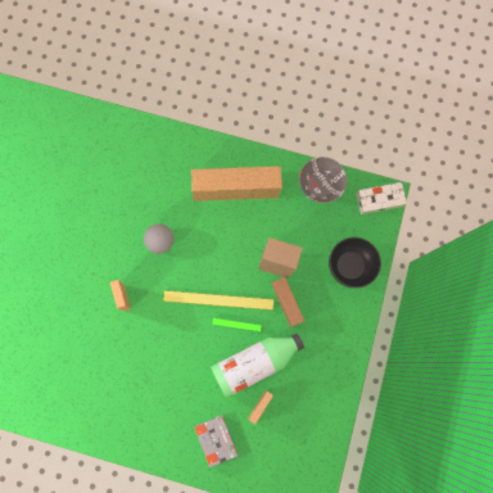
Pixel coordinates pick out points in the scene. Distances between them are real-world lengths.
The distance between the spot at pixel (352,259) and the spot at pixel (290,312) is 16.3 cm.
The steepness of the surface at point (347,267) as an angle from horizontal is 1 deg.
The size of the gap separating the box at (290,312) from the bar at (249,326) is 5.1 cm.
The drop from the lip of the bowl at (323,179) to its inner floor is 3.5 cm.
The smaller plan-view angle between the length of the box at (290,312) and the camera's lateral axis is 67 deg.
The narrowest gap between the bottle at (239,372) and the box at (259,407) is 2.2 cm.
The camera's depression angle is 79 deg.
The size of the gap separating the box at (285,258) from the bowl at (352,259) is 6.1 cm.
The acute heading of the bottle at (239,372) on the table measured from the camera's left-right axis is 27 deg.
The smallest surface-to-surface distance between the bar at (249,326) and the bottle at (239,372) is 2.0 cm.
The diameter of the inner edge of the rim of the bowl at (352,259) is 9.0 cm.
